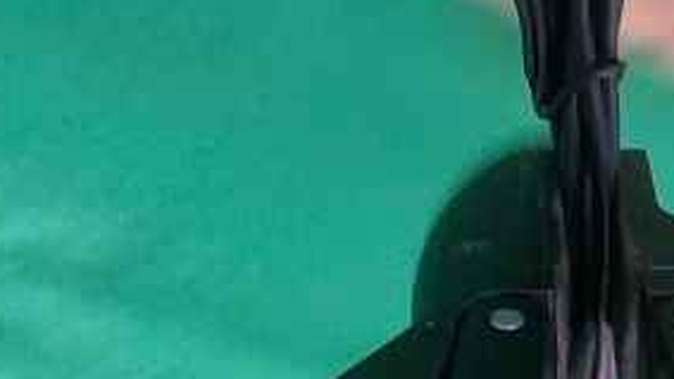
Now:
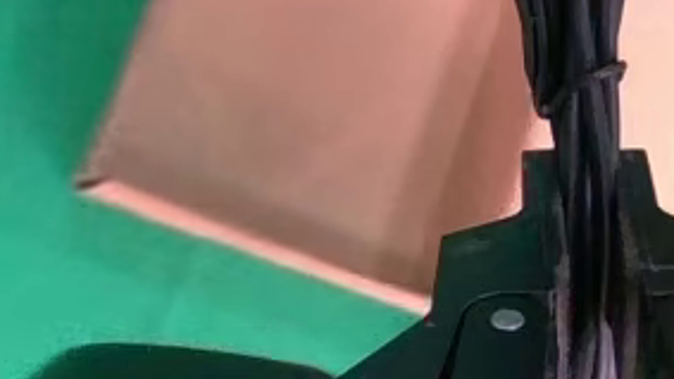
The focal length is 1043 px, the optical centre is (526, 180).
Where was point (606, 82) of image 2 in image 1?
on the gripper
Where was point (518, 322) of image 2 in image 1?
on the gripper
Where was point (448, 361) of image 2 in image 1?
on the gripper
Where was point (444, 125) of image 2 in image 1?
out of view
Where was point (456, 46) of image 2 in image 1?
out of view
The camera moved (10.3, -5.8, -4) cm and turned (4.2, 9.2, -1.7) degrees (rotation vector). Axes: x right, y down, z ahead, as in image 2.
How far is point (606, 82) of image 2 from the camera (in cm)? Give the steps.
Same point in image 1: it moves with the camera, so can't triangulate
Depth ≈ 13.5 cm
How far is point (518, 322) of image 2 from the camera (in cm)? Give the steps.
Same point in image 1: it moves with the camera, so can't triangulate
Depth ≈ 11.5 cm
